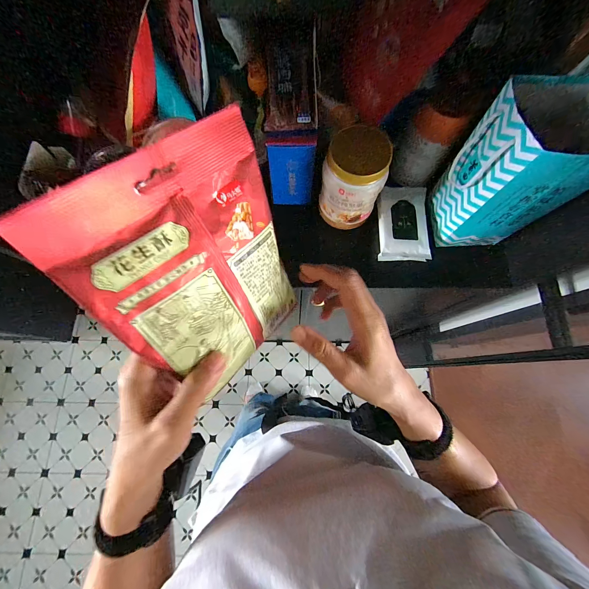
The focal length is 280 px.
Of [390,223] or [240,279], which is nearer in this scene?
[240,279]

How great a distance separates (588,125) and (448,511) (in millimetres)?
465

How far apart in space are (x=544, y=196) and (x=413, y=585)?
0.440 m

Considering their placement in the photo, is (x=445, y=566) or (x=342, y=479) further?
(x=342, y=479)

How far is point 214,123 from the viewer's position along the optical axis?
184 millimetres

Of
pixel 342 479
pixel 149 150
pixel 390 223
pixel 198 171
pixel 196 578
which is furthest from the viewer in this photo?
pixel 390 223

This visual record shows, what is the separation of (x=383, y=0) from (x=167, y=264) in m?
0.436

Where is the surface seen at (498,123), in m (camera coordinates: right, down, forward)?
(0.249, -0.209, 0.341)

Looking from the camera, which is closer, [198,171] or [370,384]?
[198,171]

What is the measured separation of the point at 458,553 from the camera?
0.634 feet

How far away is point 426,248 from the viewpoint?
0.490 meters

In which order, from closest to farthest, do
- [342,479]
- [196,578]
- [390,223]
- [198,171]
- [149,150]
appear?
[149,150] < [198,171] < [196,578] < [342,479] < [390,223]

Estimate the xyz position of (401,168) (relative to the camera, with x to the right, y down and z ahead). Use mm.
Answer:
(203, -239, 531)

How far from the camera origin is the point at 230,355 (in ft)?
0.750

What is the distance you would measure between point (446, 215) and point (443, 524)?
0.432 metres

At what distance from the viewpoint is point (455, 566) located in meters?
0.185

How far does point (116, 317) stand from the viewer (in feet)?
0.556

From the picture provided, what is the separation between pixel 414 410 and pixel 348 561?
12.9 cm

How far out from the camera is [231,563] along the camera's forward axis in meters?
0.201

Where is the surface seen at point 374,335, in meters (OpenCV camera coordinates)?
(0.068, 0.035, 0.237)

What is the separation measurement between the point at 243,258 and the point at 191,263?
42mm

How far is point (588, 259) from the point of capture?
443 mm

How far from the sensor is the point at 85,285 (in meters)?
0.155
